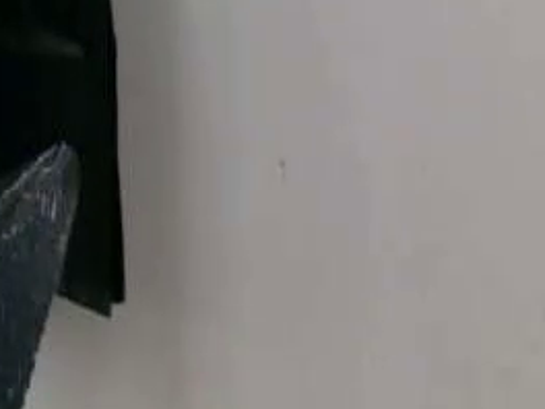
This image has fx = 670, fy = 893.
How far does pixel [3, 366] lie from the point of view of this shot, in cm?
It's about 9.3 centimetres away.
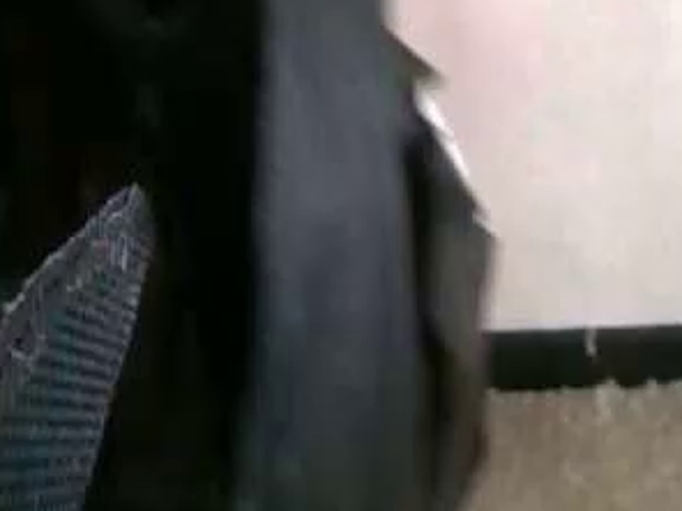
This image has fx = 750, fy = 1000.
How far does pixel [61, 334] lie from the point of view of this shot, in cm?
It's about 9.2 centimetres away.
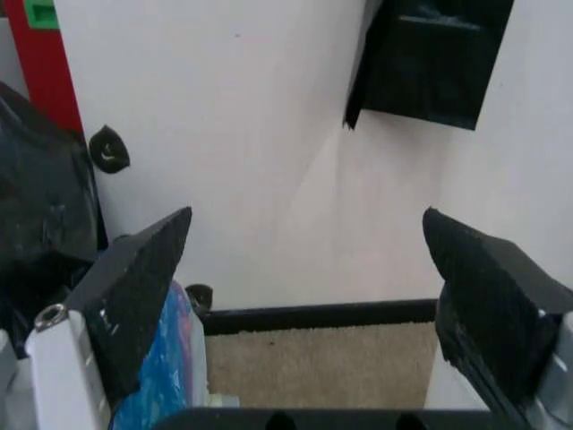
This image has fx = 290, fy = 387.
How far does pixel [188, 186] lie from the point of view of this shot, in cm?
It's about 56.0 centimetres away.
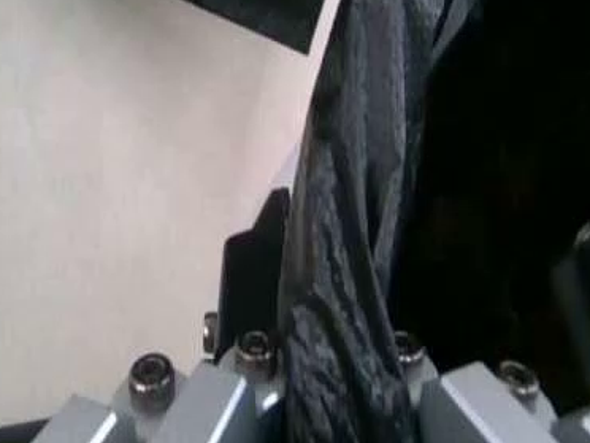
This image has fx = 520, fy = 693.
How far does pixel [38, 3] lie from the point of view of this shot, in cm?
It's about 32.4 centimetres away.
